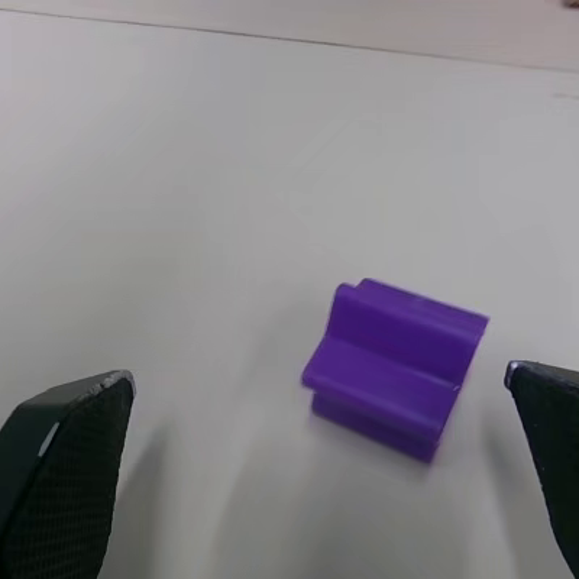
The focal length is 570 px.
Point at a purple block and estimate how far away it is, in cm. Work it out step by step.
Location: (387, 369)
Endpoints: (361, 433), (416, 295)
Apparent size = √((416 − 361)² + (433 − 295)²) = 149 px
Actual size ≈ 3.2 cm
Depth = focal length × actual size / apparent size = 570 × 3.2 / 149 = 12.2 cm
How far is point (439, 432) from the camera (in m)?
0.106
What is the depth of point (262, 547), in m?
0.109
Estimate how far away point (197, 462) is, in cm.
12.2
